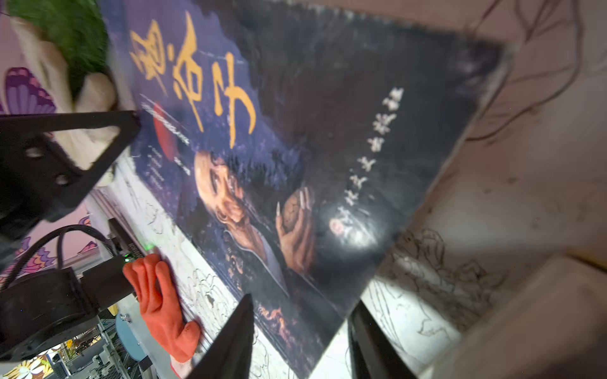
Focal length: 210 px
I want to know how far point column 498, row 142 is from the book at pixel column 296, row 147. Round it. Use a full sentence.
Measured point to point, point column 498, row 142 and the book at pixel column 296, row 147 are 0.06 meters apart.
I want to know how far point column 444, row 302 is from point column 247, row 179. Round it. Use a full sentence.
Measured point to point, point column 444, row 302 and point column 247, row 179 are 0.10 meters apart.
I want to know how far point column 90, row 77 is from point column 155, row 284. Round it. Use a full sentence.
Measured point to point, point column 90, row 77 and point column 155, row 284 are 0.24 meters apart.
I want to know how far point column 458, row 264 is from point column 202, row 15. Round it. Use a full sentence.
Measured point to point, point column 458, row 264 and point column 202, row 15 are 0.13 meters apart.
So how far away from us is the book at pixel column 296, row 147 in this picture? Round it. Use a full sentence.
The book at pixel column 296, row 147 appears at a camera distance of 0.07 meters.
